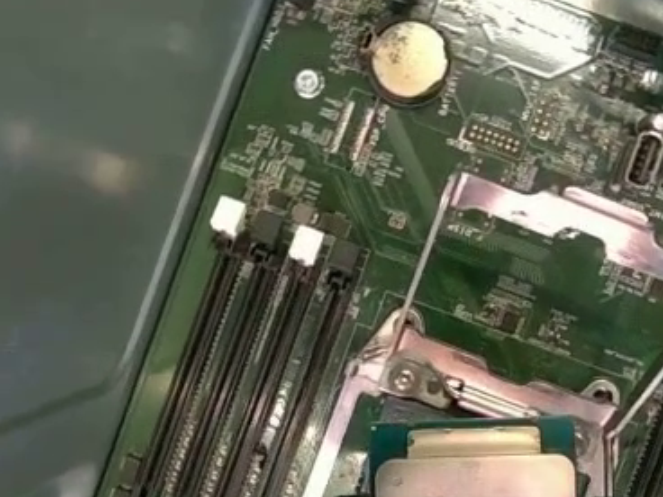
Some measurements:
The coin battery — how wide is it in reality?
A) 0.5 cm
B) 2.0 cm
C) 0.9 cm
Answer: B) 2.0 cm
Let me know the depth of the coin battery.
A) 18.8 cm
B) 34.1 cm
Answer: A) 18.8 cm
